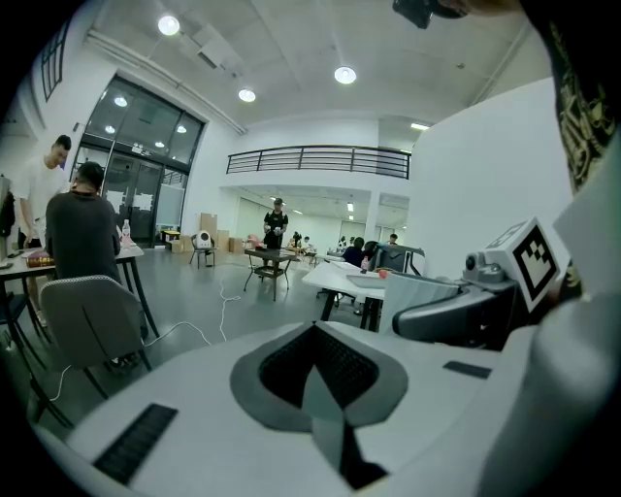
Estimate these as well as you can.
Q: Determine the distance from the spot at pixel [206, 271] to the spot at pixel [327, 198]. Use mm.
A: 4329
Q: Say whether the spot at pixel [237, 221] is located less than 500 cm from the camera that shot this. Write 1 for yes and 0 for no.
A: 0
